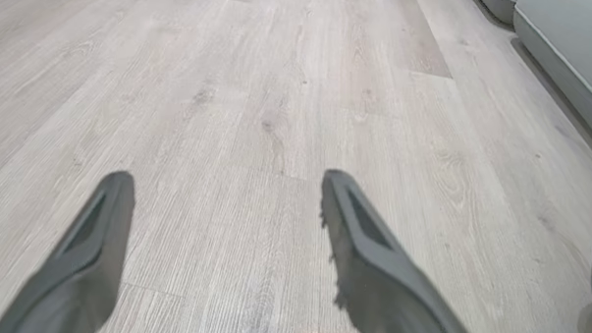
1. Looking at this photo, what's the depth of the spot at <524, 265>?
I'd say 86.9 centimetres.
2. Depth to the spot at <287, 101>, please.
Roughly 114.6 centimetres.
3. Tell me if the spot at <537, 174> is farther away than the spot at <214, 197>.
Yes.
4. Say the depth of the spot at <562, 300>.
I'd say 82.2 centimetres.
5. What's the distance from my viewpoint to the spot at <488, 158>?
The spot at <488, 158> sits about 112.2 centimetres away.
